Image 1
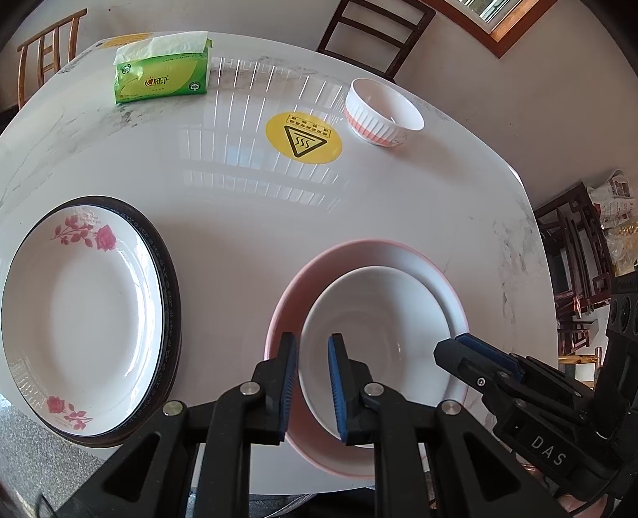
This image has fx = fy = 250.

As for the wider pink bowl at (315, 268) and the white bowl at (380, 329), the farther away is the white bowl.
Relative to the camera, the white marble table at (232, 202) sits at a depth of 8.8 inches.
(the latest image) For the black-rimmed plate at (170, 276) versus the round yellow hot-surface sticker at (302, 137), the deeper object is the round yellow hot-surface sticker.
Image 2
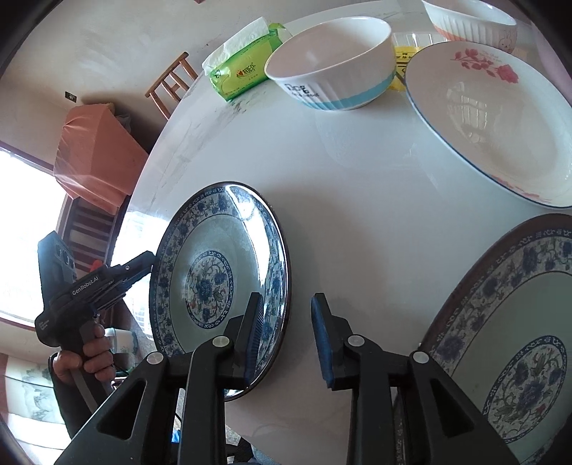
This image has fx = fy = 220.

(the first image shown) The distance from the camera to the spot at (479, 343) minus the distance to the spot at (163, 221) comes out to -2.1 inches.
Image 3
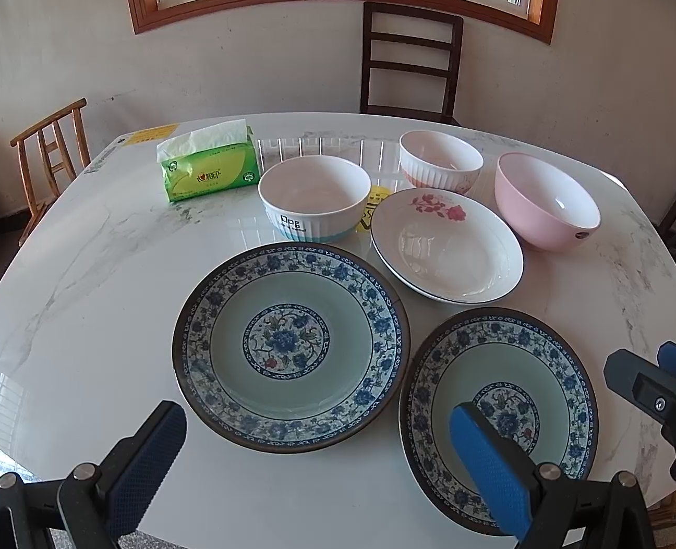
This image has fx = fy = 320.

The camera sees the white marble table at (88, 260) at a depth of 13.2 inches.
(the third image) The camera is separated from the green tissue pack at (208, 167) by 14.9 inches.
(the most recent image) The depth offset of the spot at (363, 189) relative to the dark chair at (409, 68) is -23.8 inches.
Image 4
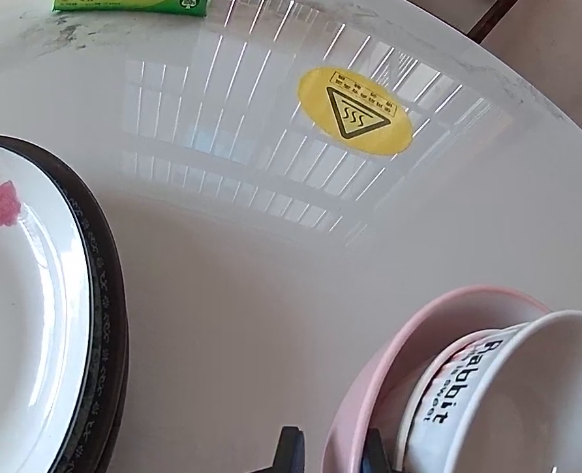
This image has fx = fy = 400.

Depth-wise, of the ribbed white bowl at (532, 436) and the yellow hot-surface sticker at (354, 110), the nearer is the ribbed white bowl.
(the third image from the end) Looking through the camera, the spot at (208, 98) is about 14.3 inches away.
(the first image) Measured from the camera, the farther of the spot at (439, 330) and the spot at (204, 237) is the spot at (204, 237).
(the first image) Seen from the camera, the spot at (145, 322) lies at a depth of 5.4 inches.
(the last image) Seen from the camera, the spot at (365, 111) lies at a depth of 11.9 inches.
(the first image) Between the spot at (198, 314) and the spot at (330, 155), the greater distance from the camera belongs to the spot at (330, 155).
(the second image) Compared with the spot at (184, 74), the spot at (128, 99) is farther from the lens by 14.9 inches.
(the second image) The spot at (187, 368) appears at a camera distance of 2.8 inches.
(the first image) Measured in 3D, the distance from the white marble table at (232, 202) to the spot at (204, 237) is 1.7 inches.
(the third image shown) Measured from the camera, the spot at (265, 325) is 10.8 inches away.
